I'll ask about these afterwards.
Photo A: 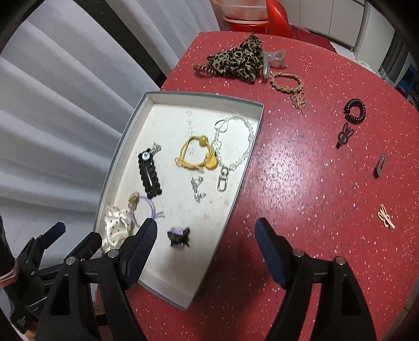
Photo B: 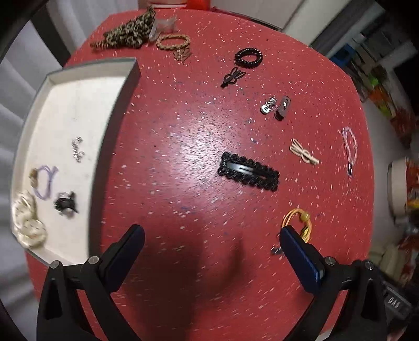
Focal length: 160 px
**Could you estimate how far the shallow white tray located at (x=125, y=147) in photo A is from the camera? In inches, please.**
The camera is 10.2 inches from the shallow white tray located at (x=125, y=147) in photo A.

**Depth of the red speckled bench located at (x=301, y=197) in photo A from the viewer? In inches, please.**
Looks like 7.2 inches.

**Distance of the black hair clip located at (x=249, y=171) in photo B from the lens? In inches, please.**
The black hair clip located at (x=249, y=171) in photo B sits about 7.6 inches away.

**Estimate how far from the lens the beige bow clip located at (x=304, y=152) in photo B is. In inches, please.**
Roughly 8.4 inches.

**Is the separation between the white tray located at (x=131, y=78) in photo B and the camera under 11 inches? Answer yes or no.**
yes

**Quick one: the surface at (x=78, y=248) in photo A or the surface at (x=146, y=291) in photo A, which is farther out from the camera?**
I think the surface at (x=146, y=291) in photo A.

